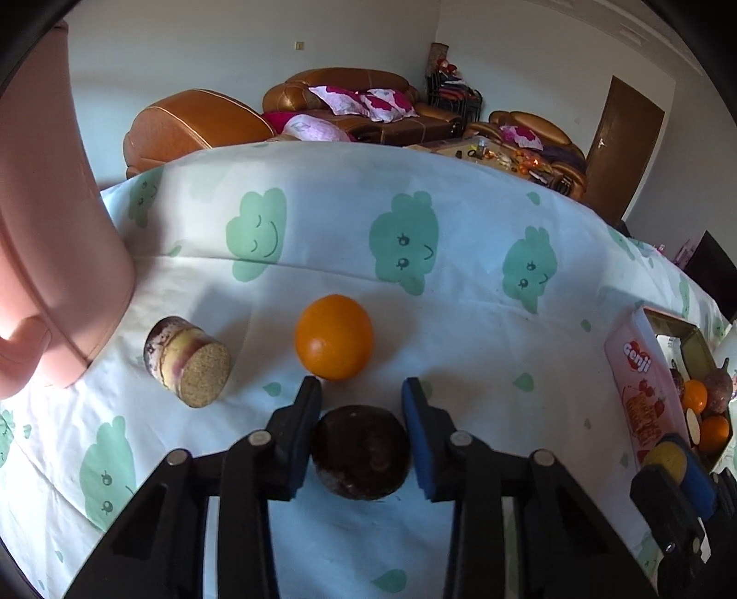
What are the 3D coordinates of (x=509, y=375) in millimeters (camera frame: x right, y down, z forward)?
(82, 33, 138)

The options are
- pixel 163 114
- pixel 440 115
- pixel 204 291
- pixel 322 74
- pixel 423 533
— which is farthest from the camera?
pixel 440 115

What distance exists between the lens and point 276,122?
95.7 cm

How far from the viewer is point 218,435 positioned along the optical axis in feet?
0.339

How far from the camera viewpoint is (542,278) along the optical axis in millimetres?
170

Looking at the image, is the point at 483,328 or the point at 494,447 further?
the point at 483,328

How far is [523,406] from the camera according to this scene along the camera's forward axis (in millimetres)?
126

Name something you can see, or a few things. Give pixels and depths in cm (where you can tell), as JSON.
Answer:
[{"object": "dark brown fruit", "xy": [360, 450], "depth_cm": 8.6}, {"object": "orange", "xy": [334, 337], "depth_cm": 11.3}, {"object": "pink chair", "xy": [46, 221]}]

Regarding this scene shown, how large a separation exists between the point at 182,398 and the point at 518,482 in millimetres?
122

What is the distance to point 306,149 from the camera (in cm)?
16.6

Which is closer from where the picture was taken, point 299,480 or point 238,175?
point 299,480

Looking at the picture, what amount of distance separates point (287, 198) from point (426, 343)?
0.390 ft

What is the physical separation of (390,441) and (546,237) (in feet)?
0.569

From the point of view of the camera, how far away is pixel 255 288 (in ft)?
0.516

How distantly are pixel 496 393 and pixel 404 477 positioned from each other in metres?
0.071

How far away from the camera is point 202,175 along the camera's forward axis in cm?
15.6

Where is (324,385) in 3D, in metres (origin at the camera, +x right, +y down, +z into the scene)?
(-0.017, 0.033, 0.127)

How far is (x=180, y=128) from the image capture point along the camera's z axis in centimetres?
65.1
